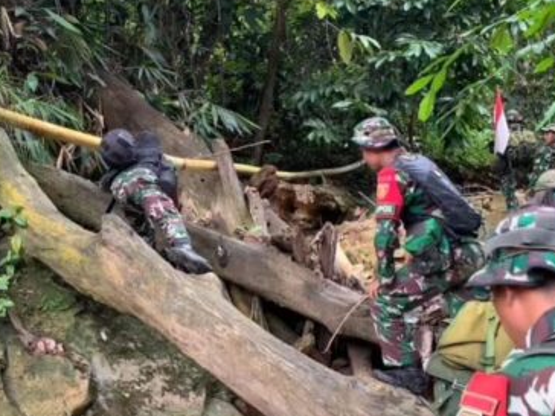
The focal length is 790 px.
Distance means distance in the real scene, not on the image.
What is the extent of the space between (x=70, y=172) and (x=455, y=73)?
13.6 ft

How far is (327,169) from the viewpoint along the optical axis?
31.7 ft

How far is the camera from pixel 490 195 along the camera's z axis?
1000 cm

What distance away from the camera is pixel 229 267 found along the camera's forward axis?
6672 mm

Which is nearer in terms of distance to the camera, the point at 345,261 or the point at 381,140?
the point at 381,140

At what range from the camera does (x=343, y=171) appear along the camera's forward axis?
31.1ft

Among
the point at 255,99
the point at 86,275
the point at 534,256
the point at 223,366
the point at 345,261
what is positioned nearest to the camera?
the point at 534,256

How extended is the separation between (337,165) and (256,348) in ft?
19.5

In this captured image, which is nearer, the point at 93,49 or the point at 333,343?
the point at 333,343

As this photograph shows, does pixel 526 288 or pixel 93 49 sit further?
pixel 93 49

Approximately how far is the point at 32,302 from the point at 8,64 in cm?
269

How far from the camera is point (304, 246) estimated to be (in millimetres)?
6696

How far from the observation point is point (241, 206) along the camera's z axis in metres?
7.67

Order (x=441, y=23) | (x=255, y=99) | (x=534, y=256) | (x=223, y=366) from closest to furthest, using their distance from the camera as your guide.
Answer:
1. (x=534, y=256)
2. (x=223, y=366)
3. (x=441, y=23)
4. (x=255, y=99)

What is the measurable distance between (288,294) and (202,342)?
65.6 inches

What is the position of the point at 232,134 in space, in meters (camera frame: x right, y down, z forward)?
(-0.55, -0.90, 9.80)

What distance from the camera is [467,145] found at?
1092cm

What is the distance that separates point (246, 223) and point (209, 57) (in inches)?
117

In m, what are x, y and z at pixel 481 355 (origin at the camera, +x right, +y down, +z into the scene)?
(0.74, 0.54, 2.82)

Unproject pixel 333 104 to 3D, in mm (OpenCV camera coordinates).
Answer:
(628, -1163, 8870)

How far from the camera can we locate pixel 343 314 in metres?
6.00

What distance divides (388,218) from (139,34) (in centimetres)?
526

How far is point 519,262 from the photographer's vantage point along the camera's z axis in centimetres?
170
